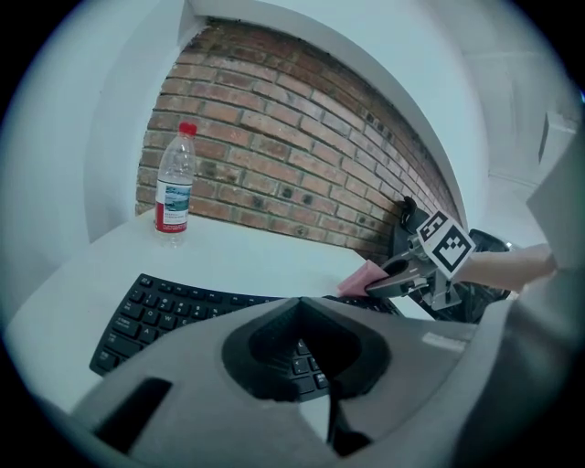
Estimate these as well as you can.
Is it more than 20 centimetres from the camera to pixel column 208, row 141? yes
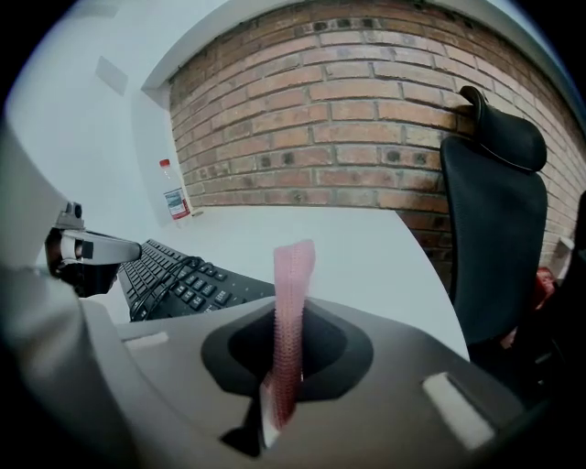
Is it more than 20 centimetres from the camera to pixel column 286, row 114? yes
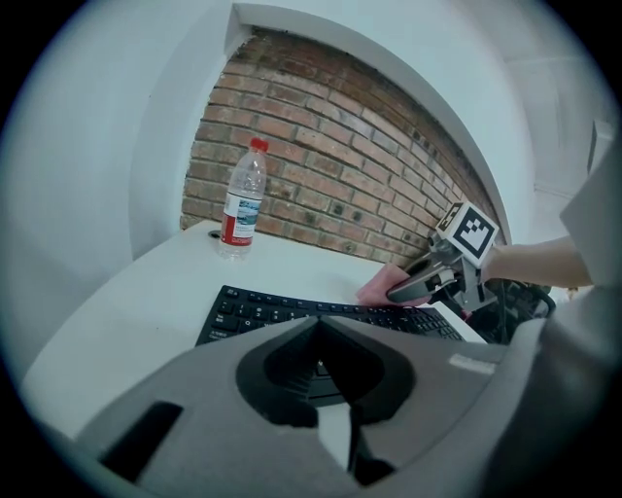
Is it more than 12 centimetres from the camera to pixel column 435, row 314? yes
